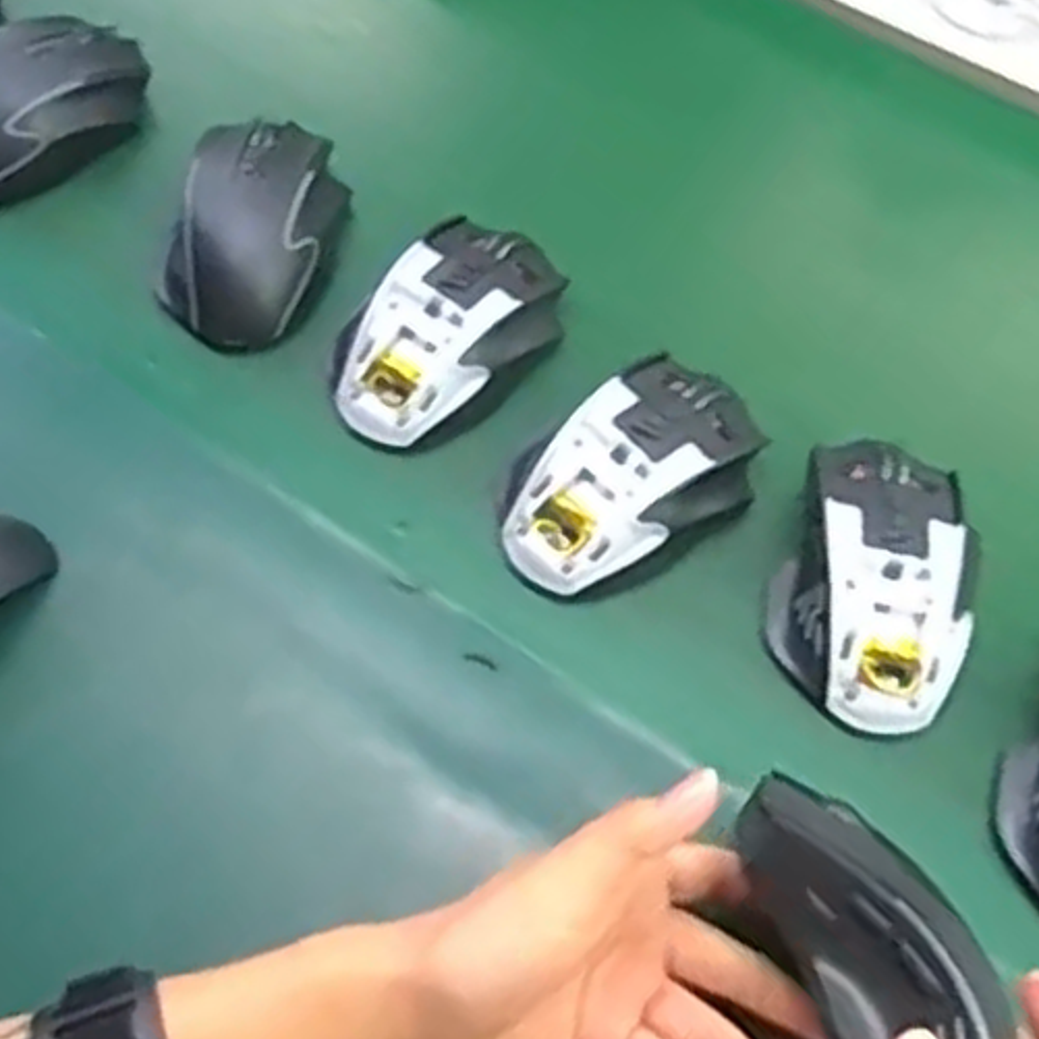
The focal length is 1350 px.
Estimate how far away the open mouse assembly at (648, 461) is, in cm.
54.1
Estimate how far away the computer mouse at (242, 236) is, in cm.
59.9
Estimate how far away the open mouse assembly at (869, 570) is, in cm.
51.7
